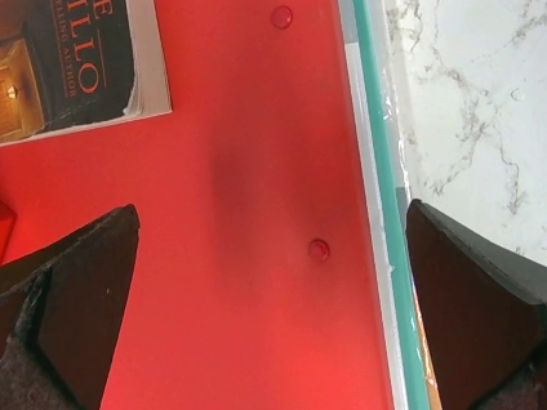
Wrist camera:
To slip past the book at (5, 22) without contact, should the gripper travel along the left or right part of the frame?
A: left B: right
B: right
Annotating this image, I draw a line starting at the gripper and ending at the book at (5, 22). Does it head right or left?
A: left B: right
A: left
